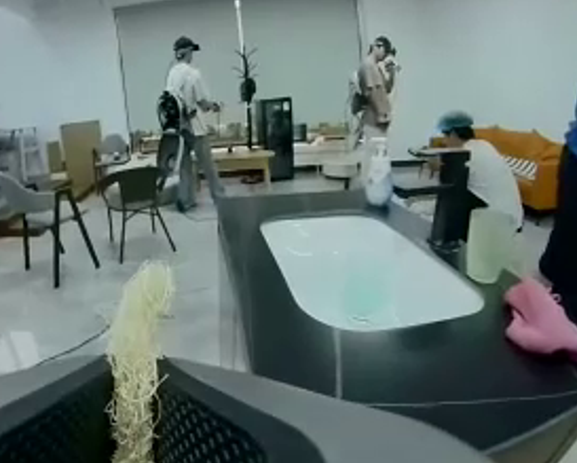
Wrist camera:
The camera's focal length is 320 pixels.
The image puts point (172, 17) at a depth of 3.66 m.
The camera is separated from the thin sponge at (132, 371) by 0.09 m.
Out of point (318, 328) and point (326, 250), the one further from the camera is point (326, 250).
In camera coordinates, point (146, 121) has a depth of 4.06 m.
